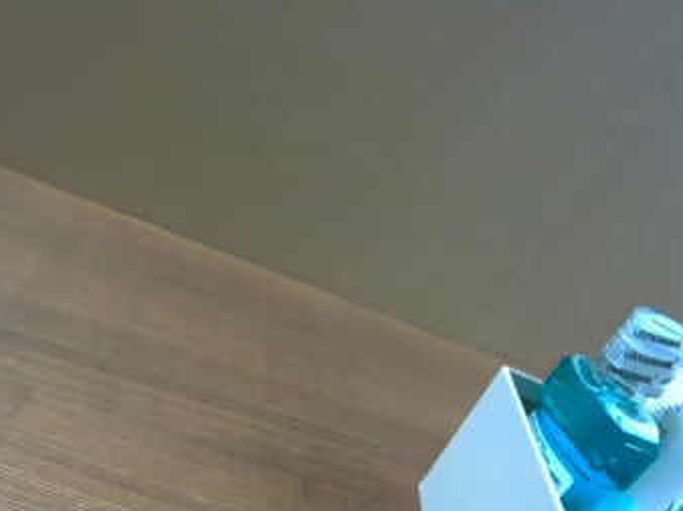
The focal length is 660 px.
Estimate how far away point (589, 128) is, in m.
0.543
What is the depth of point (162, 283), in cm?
52.8
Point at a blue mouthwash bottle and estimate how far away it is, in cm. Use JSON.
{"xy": [595, 425], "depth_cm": 31.0}
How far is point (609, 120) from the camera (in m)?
0.539
